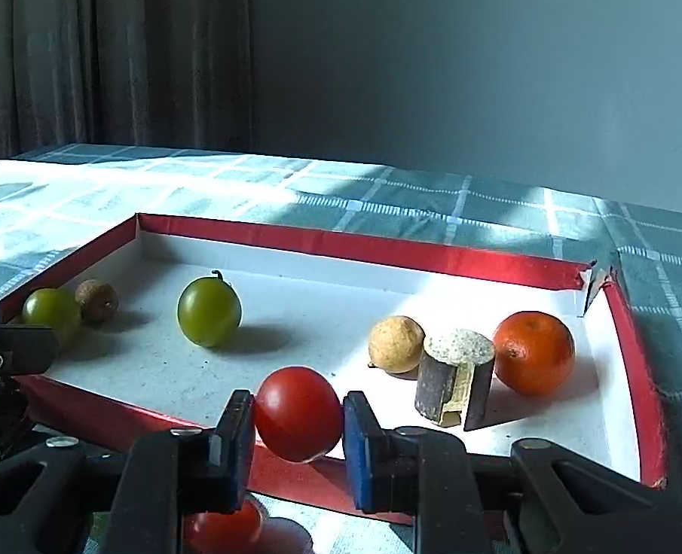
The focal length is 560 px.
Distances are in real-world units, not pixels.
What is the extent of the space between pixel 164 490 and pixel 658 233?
1.776 ft

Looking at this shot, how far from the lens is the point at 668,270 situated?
0.409m

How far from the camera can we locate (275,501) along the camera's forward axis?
0.202 meters

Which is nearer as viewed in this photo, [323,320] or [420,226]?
[323,320]

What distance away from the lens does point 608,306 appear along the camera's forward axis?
0.980 feet

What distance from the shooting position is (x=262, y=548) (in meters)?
0.173

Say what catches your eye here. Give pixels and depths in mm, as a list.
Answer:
- red tomato [298,412]: 134 mm
- orange [533,354]: 251 mm
- red tray [635,363]: 240 mm

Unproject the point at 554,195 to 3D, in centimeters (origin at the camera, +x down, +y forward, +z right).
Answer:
(-8.9, 58.4, 23.5)

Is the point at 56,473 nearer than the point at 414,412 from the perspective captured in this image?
Yes

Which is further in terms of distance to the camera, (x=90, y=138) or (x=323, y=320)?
(x=90, y=138)

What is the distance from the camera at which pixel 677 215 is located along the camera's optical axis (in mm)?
547

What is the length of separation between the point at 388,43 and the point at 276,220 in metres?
0.821

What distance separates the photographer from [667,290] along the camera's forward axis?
37.5cm

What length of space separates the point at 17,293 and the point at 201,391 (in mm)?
119

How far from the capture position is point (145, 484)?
0.074 meters

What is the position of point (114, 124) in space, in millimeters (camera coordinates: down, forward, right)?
(-310, 1043, -455)

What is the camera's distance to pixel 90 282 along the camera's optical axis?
0.300 m

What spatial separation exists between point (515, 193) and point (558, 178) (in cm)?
54.2
